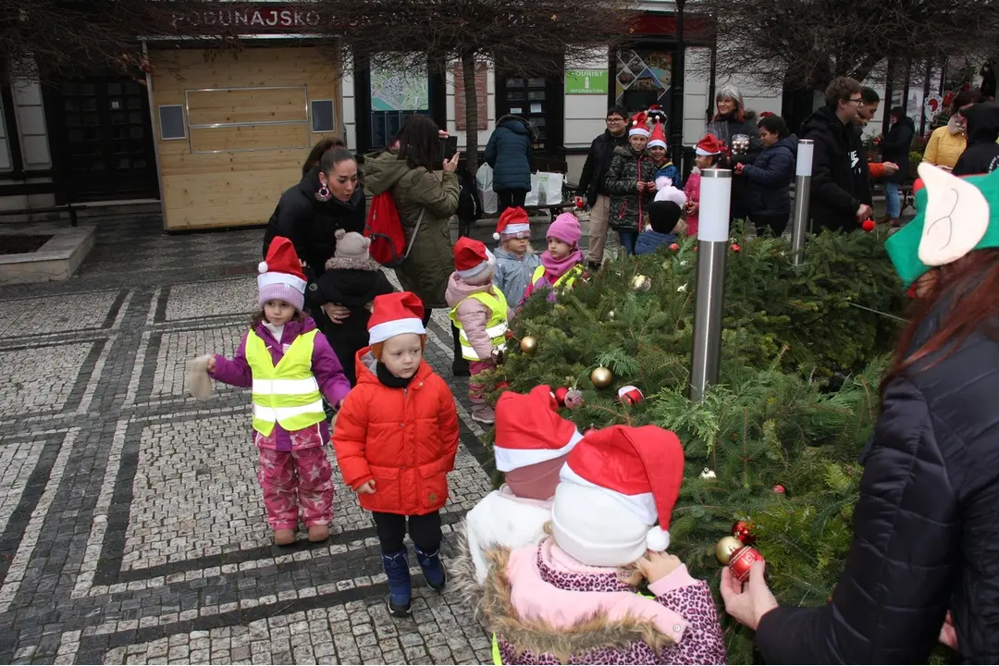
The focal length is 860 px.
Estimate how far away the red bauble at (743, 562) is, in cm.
201.8
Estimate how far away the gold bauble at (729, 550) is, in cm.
212.1
